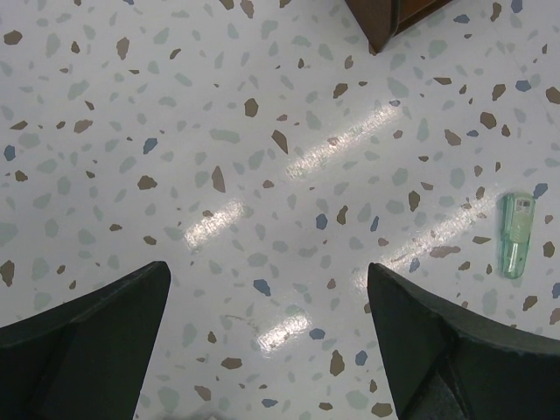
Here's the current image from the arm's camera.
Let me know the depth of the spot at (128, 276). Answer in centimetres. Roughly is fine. 12
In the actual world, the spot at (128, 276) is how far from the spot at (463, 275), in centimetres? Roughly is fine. 33
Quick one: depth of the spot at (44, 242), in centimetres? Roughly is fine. 35
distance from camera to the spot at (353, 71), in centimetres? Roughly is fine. 34
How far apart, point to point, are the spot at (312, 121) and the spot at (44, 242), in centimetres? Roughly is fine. 30
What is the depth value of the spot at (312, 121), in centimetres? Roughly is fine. 35
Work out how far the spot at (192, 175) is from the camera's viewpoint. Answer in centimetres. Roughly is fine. 35
